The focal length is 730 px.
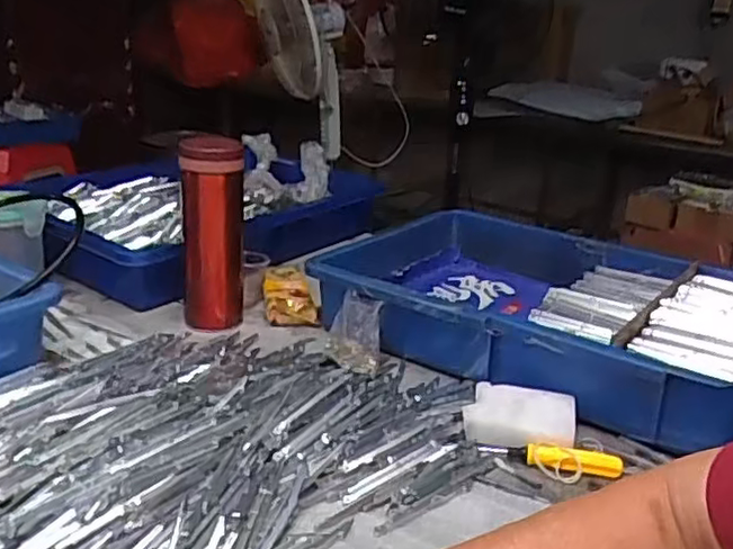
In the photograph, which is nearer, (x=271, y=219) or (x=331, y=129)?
(x=271, y=219)

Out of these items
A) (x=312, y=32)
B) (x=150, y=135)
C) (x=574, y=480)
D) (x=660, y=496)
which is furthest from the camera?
(x=150, y=135)

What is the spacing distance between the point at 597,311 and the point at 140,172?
0.59 meters

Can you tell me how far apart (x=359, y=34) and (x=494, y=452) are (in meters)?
1.68

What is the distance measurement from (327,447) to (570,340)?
203 mm

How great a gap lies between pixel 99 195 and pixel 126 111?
1795mm

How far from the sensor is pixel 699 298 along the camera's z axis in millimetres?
647

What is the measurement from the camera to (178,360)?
61.8cm

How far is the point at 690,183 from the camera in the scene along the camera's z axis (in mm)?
1570

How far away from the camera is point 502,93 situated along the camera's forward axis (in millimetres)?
1842

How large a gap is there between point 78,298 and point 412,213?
2165mm

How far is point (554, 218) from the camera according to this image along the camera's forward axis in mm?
2082

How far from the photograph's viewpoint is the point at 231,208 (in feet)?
2.34

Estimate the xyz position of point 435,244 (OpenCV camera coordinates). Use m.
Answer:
(0.081, -0.035, 0.852)

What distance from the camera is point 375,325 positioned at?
0.64 metres

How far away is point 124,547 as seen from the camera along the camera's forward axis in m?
0.42

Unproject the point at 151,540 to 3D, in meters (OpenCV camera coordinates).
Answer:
(-0.124, 0.154, 0.428)

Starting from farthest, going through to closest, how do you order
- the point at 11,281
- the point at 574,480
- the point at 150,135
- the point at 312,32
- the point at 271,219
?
1. the point at 150,135
2. the point at 312,32
3. the point at 271,219
4. the point at 11,281
5. the point at 574,480

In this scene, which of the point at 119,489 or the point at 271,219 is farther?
the point at 271,219

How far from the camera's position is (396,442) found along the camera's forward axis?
1.707 feet

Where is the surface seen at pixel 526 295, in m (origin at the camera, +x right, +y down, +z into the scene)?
(0.179, 0.023, 0.807)

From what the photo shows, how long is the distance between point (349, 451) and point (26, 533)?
20.2 centimetres

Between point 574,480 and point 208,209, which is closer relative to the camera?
point 574,480
